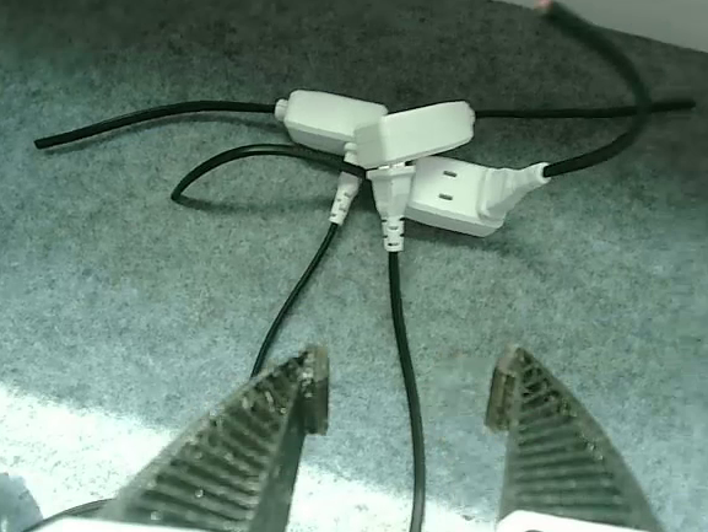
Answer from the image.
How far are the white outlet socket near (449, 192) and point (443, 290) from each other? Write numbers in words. Five centimetres
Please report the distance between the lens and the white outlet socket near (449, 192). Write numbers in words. Twenty-six centimetres
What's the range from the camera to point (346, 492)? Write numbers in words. Twenty-five centimetres
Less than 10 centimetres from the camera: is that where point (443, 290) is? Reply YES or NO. NO
